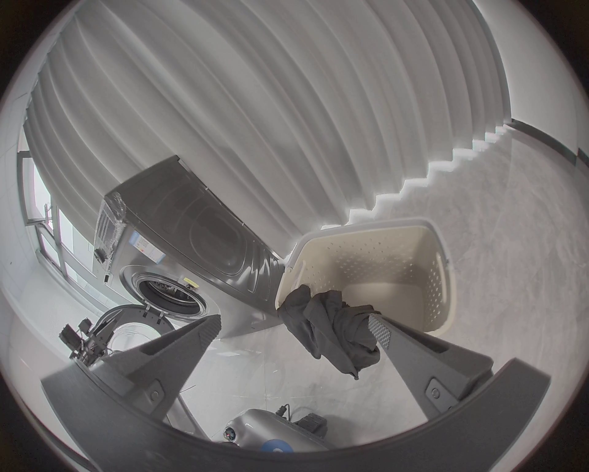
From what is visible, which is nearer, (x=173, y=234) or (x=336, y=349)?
(x=336, y=349)

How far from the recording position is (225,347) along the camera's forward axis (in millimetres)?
796

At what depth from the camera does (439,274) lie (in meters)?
0.260

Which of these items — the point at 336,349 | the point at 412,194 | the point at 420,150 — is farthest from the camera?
the point at 412,194

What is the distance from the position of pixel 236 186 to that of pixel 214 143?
0.227 meters

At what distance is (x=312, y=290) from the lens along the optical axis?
497 mm

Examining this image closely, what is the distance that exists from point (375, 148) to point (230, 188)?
72.3cm

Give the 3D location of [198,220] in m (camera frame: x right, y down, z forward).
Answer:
(-0.353, -0.054, 0.526)

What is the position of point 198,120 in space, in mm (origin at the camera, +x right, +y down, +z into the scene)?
(-397, -476, 506)

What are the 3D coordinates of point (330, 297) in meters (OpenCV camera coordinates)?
(0.072, 0.126, 0.306)

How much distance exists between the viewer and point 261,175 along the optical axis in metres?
0.675

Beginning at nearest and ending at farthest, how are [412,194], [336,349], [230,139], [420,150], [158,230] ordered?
[336,349] → [158,230] → [230,139] → [420,150] → [412,194]

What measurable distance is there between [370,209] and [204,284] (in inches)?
33.89

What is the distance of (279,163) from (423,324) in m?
0.859

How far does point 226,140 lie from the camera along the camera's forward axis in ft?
1.797

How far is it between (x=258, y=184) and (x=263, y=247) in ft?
1.097

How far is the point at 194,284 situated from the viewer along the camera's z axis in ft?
1.476

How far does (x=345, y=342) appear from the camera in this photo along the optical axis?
0.843 ft

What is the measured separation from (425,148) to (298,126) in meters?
0.675

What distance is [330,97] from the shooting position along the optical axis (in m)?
0.494

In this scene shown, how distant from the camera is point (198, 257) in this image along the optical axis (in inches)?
17.91

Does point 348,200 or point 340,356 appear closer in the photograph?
point 340,356
